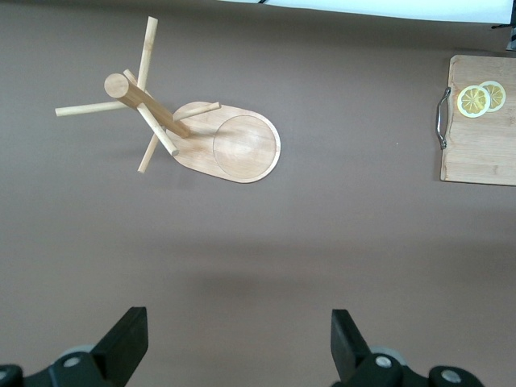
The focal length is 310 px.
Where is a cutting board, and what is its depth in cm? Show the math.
Pixel: (479, 153)
Edge pixels: (478, 182), (486, 56)
Apparent size = sqrt((486 - 478)^2 + (182 - 56)^2) = 126 px
Physical size ≈ 23.5 cm
Depth = focal length * physical size / apparent size = 310 * 23.5 / 126 = 57.8 cm
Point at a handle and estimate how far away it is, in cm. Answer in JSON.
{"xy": [448, 89], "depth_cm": 58.9}
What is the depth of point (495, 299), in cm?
61.8
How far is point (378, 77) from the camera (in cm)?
59.5
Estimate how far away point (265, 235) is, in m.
0.606
